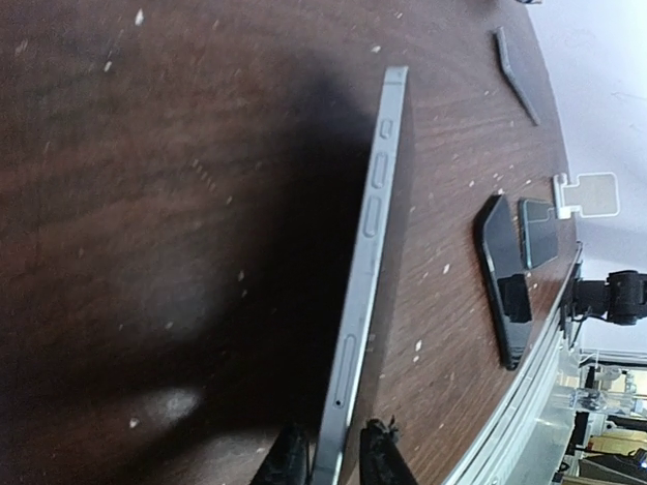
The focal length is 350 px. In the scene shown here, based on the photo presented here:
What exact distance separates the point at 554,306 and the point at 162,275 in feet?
1.653

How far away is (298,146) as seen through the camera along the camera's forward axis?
0.424 feet

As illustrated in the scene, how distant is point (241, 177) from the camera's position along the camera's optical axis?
113 mm

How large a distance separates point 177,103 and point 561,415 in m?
0.774

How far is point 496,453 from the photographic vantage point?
0.877ft

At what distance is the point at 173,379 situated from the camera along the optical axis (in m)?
0.093

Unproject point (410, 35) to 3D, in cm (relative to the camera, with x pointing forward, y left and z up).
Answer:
(19.1, -5.4, 13.2)

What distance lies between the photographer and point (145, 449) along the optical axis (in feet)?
0.274

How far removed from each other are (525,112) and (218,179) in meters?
0.405

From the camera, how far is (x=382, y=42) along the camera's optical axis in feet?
0.557

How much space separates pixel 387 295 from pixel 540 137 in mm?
441

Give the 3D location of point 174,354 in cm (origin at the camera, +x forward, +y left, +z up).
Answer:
(9.4, 4.5, -3.3)

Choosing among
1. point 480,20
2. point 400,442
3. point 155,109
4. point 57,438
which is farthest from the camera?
point 480,20

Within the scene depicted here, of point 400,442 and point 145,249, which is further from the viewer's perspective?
point 400,442

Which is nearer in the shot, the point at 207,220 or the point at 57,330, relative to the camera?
the point at 57,330

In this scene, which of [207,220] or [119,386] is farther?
[207,220]

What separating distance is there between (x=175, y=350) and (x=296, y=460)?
1.91 inches

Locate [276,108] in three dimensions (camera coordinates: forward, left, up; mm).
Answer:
(123, 17, 50)

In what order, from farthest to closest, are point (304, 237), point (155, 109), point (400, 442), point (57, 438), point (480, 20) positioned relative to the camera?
point (480, 20) → point (400, 442) → point (304, 237) → point (155, 109) → point (57, 438)

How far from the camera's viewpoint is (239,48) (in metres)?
0.112

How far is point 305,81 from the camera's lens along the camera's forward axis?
0.133 m

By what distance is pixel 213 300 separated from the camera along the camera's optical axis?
0.104 m

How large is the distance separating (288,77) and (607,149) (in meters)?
0.754
